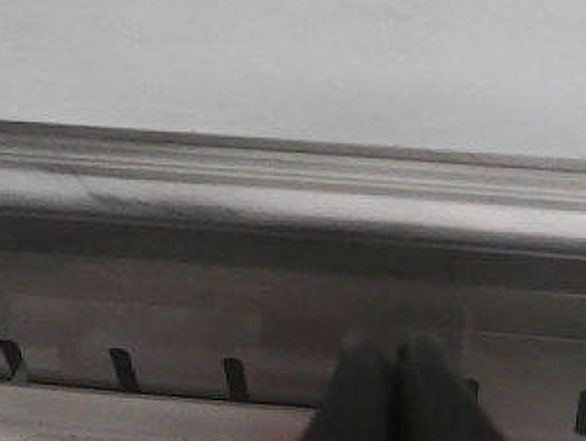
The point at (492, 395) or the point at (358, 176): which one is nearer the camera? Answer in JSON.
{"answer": "point at (358, 176)"}
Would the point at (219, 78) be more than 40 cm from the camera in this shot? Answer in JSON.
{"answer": false}
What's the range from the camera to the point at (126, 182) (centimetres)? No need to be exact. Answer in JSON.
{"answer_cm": 23}
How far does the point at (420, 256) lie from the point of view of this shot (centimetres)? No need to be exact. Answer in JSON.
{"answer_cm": 23}
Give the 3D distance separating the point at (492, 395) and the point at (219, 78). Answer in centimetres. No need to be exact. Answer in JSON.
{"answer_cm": 14}
